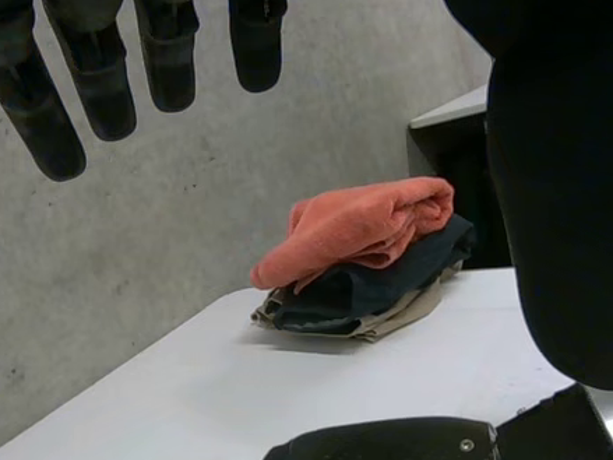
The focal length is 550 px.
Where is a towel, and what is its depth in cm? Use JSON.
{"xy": [363, 225], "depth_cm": 58.2}
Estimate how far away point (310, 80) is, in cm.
131.5
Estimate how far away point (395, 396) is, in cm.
52.8
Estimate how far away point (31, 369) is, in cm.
73.8
